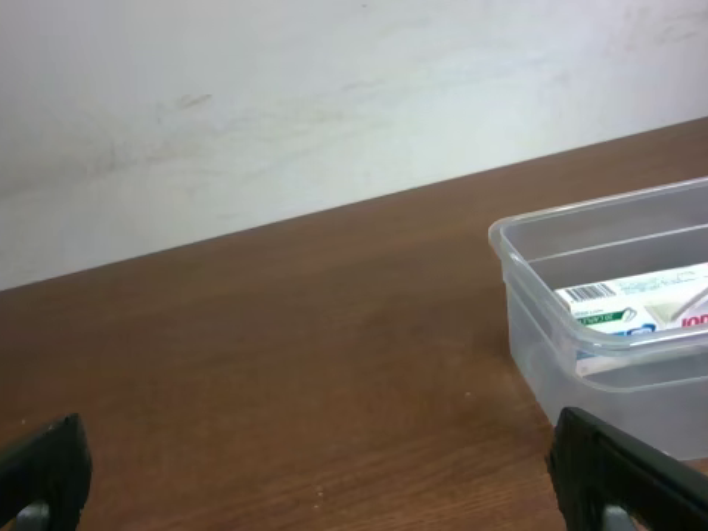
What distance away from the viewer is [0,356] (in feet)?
1.488

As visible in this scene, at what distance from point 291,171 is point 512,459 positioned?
426 mm

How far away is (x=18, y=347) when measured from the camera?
0.461 metres

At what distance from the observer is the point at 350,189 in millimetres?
623

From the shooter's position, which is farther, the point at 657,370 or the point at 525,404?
the point at 525,404

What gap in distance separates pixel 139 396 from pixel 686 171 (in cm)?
60.7

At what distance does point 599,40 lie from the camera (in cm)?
60.6

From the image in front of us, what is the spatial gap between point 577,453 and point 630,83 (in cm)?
69.1

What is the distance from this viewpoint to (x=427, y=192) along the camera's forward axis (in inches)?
24.48

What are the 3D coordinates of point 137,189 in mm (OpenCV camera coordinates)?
(-262, -92, 564)

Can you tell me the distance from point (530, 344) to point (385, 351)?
115 millimetres

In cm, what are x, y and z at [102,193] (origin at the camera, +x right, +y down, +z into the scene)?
(-30.3, -8.6, 55.8)

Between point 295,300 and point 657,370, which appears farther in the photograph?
point 295,300

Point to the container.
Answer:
[530, 319]

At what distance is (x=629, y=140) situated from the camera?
65.8cm

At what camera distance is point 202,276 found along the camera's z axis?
20.74 inches

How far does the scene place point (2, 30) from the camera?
0.466 meters

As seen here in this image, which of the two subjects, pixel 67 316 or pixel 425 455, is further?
pixel 67 316
